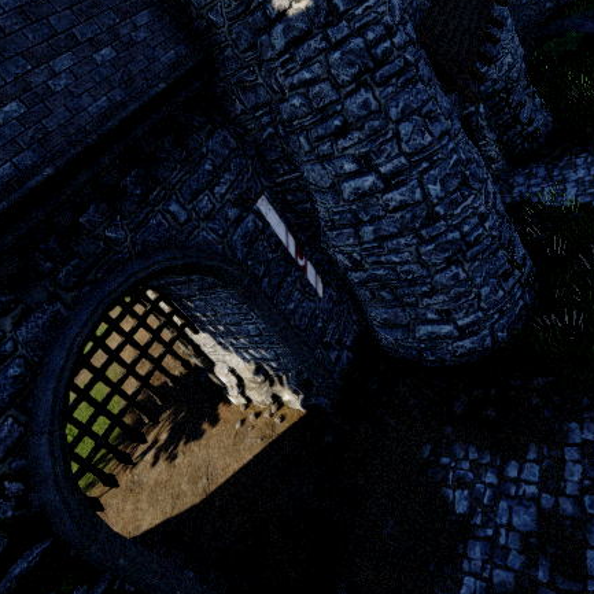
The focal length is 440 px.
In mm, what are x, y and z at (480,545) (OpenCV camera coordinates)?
(3188, 4225, 8117)

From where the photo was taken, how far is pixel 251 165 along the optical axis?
9.83 m

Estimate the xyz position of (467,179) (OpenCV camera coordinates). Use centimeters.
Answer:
(341, -239, 851)

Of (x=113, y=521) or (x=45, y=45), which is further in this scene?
(x=113, y=521)

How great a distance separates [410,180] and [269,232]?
3.53 metres

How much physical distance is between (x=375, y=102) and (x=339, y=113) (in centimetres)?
68

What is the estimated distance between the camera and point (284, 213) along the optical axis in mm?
10665

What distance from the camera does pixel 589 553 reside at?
7.25 m

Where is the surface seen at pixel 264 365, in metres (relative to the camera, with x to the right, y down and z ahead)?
(-0.89, 1.79, 12.30)

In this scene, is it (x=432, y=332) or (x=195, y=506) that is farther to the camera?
(x=195, y=506)

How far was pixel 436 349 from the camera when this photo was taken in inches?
426

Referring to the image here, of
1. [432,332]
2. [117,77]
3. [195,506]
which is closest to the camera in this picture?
[117,77]

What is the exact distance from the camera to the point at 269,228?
10.2 m

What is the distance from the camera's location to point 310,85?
7732mm

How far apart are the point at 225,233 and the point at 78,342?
3.66 metres

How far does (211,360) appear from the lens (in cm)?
1355

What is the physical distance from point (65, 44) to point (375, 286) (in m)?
7.66

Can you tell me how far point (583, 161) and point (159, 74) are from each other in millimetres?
12710

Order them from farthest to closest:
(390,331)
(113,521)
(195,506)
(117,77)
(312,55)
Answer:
(113,521) > (195,506) > (390,331) > (312,55) > (117,77)

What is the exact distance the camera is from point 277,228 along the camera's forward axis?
29.5ft

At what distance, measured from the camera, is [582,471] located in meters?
7.98

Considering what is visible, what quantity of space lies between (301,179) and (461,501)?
7310 millimetres

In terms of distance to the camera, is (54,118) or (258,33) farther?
(258,33)
